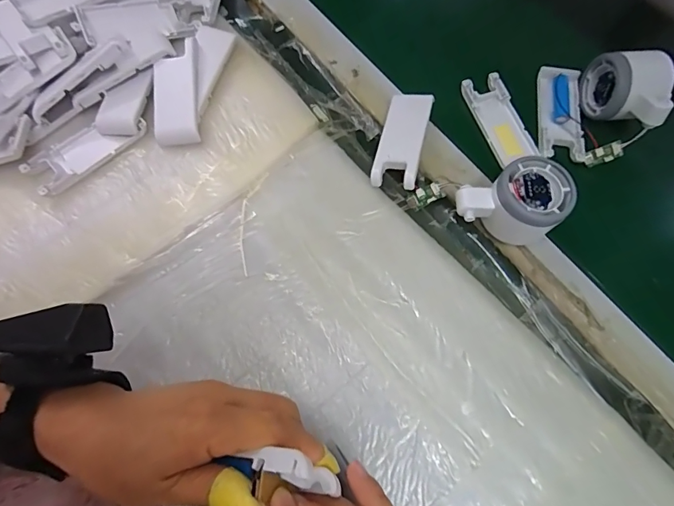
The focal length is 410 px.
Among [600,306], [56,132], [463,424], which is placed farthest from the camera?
[56,132]

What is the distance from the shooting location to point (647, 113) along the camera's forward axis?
0.36 m

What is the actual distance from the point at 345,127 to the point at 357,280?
0.15 meters

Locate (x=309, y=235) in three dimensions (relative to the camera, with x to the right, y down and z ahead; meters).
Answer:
(-0.024, -0.015, 0.361)

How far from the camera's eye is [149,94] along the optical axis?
0.38 meters

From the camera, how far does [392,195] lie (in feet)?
1.22

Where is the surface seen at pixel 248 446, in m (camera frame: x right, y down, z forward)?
(-0.045, 0.099, 0.211)

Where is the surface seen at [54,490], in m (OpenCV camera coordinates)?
(-0.172, 0.144, 0.252)

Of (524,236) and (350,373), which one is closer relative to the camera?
(350,373)

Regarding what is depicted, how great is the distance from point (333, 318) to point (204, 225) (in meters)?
0.14

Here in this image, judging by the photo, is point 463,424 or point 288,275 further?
point 288,275

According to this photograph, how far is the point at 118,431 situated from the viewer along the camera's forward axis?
21.4 centimetres

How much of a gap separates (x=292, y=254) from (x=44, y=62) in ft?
0.93

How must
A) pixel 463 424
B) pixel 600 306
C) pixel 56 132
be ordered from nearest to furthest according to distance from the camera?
pixel 463 424 → pixel 600 306 → pixel 56 132

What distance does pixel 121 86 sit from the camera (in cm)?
37.4

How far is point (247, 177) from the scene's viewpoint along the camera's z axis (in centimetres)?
36.8

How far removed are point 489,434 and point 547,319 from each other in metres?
0.10

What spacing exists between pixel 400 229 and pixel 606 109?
0.23 metres

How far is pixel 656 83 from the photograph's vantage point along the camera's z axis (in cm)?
36.1

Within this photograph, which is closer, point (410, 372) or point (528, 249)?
point (410, 372)

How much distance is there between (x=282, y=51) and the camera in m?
0.43

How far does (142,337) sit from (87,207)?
125 millimetres

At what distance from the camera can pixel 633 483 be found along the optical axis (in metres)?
0.29
